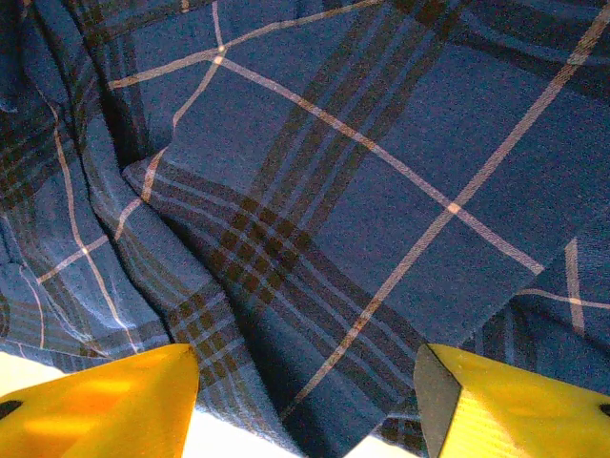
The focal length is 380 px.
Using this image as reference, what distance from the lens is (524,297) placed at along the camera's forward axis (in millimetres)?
140

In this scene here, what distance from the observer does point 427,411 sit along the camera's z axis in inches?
3.39

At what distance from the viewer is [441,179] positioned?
0.428ft

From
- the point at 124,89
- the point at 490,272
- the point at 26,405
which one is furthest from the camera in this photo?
the point at 124,89

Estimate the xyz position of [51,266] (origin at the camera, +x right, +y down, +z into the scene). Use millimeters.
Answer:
(-141, 21, 208)

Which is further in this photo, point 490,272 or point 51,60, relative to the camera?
point 51,60

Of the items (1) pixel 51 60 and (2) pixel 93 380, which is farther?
(1) pixel 51 60

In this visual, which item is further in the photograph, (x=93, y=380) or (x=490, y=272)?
(x=490, y=272)

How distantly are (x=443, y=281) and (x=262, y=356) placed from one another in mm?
88

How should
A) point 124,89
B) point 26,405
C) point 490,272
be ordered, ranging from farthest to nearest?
1. point 124,89
2. point 490,272
3. point 26,405

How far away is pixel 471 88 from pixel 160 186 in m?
0.130

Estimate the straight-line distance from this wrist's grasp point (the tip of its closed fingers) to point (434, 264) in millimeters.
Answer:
64

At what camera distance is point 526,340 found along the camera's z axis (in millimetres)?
140

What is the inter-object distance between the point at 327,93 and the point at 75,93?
0.130 m

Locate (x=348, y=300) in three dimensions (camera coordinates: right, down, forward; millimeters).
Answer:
(18, 29, 153)

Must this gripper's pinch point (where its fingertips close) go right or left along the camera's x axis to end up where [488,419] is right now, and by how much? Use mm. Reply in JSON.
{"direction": "right", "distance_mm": 28}

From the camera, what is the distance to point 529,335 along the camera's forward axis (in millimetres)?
140

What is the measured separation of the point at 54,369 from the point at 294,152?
32.4 cm

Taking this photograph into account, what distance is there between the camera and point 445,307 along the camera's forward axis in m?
0.134

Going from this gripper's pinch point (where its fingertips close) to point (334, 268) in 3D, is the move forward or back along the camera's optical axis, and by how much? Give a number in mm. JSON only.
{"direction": "forward", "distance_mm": 60}

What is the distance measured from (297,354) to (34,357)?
25.4 cm

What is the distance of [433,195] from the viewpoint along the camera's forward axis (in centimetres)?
13.2

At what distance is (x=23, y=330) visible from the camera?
295mm

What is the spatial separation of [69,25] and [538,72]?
0.634 ft

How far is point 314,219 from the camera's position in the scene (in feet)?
0.505

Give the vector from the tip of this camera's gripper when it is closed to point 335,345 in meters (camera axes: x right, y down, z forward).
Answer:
(0.013, 0.016, 0.065)

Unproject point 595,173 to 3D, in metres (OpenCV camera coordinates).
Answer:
(0.086, -0.016, 0.109)
